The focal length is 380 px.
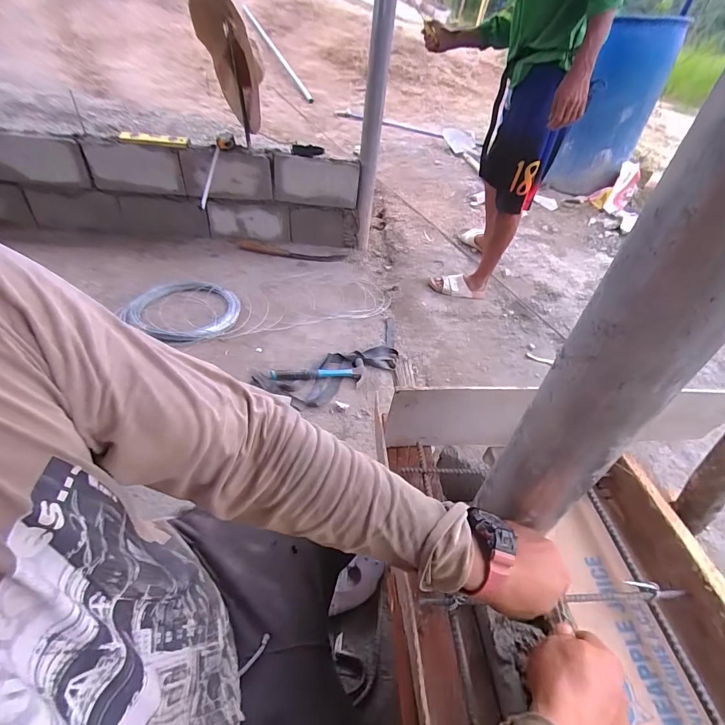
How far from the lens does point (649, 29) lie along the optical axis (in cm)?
174.4

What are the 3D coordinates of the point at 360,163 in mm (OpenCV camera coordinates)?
(-9, -811, 1558)

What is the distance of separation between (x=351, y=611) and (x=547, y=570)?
578 mm

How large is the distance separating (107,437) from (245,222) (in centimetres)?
155.5

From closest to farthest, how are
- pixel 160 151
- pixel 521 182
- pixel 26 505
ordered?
pixel 26 505, pixel 521 182, pixel 160 151

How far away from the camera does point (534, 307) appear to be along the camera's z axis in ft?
5.608

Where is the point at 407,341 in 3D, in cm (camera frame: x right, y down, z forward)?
(17.4, -8.1, 148.0)

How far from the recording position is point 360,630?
2.499ft

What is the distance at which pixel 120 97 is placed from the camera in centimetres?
183.5

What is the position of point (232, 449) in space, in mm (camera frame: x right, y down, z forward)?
(-107, 72, 314)

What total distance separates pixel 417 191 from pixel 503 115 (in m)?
0.894

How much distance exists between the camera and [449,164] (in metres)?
2.378

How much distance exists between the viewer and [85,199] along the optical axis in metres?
1.452

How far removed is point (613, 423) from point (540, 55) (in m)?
1.157

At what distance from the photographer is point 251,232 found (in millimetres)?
1658

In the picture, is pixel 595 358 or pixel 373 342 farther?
pixel 373 342

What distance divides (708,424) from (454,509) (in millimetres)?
562

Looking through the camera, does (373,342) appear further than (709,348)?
Yes

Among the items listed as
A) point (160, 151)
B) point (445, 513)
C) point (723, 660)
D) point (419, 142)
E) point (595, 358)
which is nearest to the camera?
point (595, 358)

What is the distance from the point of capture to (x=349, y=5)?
2.067 metres

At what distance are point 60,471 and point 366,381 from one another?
1.038 m

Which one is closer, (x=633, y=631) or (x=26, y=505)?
(x=26, y=505)

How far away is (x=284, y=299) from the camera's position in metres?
1.468
